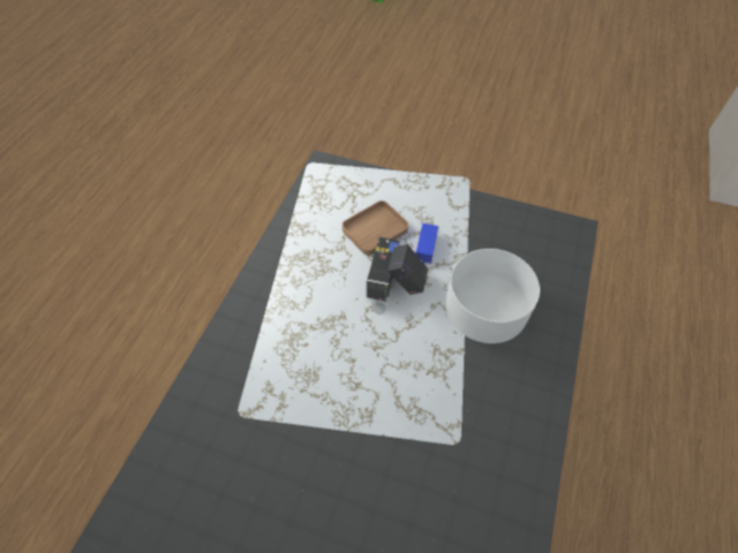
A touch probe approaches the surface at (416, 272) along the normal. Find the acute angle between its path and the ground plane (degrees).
35
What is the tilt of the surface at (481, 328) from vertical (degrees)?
1
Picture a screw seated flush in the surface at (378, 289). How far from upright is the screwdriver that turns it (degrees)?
89
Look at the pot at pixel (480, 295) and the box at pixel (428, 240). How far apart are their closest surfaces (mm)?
59
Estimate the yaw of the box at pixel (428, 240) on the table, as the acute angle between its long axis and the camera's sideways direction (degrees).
77
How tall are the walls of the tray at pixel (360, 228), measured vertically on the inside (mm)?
15
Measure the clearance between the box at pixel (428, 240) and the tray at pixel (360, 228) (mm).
25
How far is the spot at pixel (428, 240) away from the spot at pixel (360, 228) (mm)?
139
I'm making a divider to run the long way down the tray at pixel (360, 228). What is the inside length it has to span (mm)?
104
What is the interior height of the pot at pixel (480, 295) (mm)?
71
